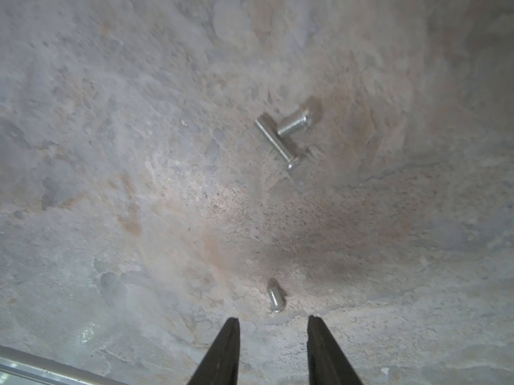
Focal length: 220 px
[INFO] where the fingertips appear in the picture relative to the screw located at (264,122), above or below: below
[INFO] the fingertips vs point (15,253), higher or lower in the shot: lower
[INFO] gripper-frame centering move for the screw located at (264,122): left 4 mm, up 77 mm
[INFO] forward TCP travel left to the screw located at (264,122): 26 mm
